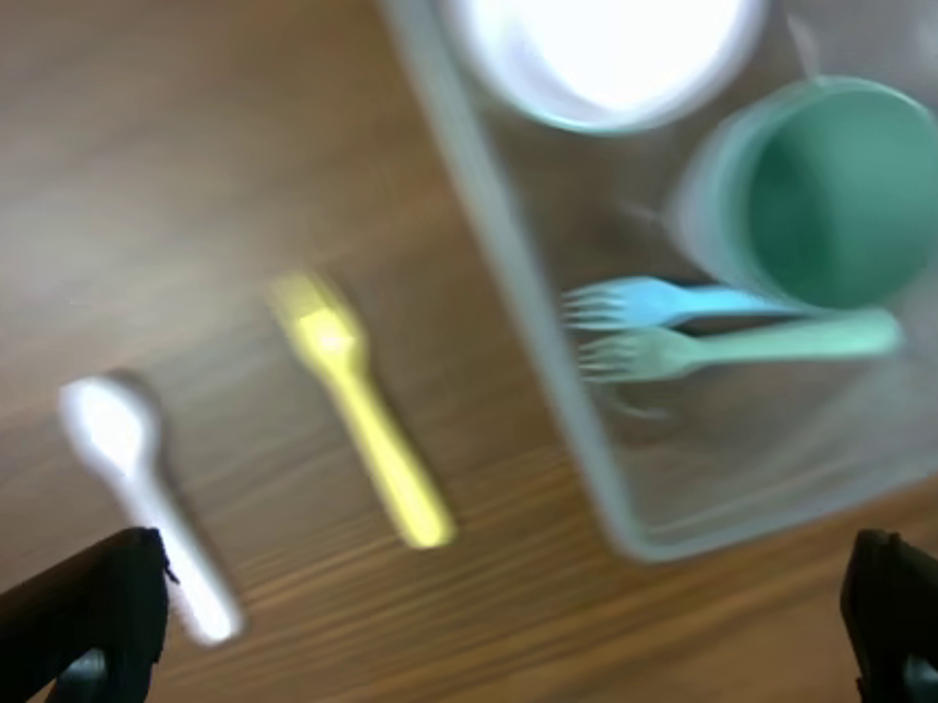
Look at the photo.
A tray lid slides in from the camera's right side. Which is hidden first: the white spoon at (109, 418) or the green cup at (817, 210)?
the green cup
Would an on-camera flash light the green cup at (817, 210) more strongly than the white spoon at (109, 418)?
yes
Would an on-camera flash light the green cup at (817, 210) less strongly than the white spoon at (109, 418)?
no
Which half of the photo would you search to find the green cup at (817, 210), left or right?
right
